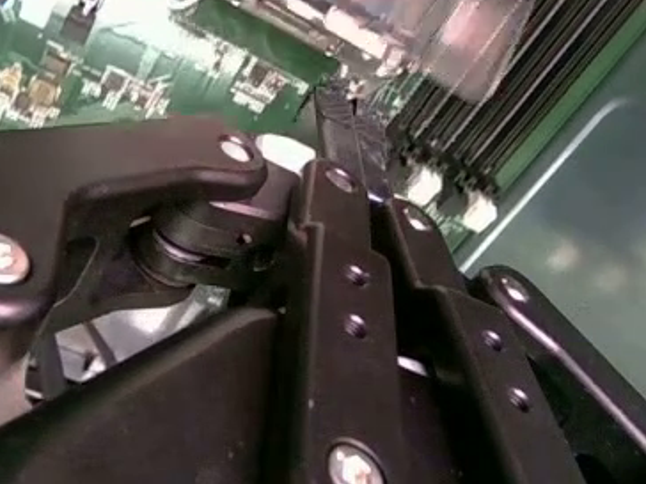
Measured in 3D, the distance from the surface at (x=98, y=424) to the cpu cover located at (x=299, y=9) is 6 inches.
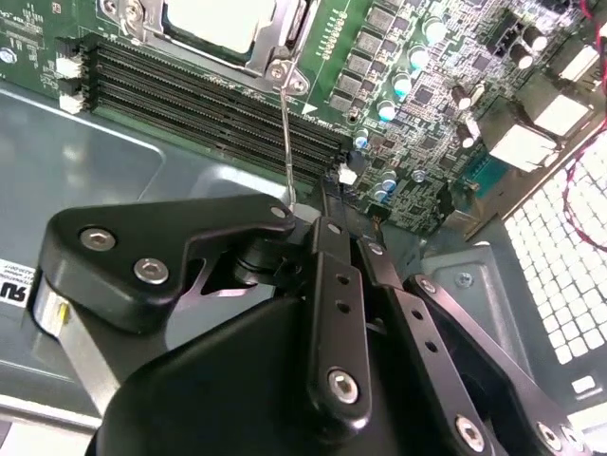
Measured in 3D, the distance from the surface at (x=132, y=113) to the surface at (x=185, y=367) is 7 inches.
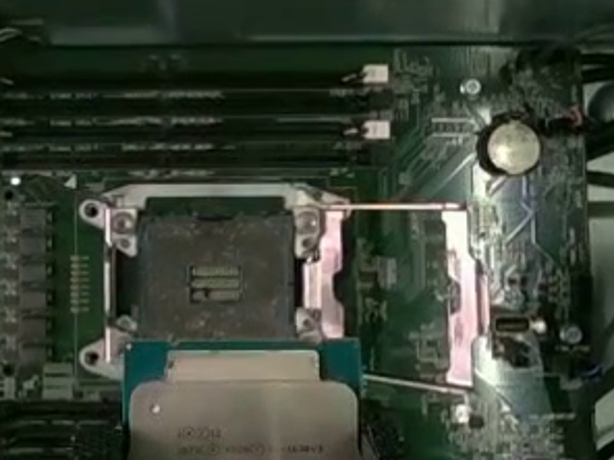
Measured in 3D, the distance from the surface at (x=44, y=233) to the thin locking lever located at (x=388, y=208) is 5 inches.
